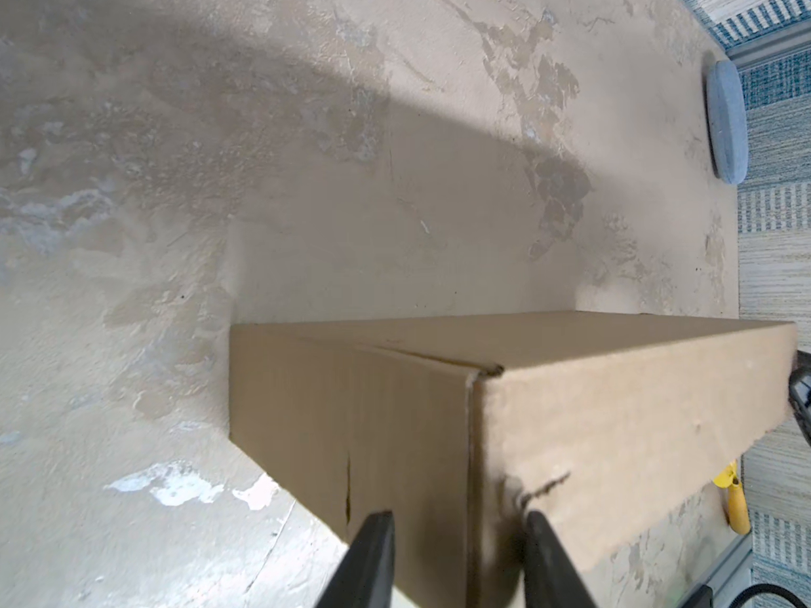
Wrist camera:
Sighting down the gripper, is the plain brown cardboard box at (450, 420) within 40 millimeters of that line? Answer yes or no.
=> yes
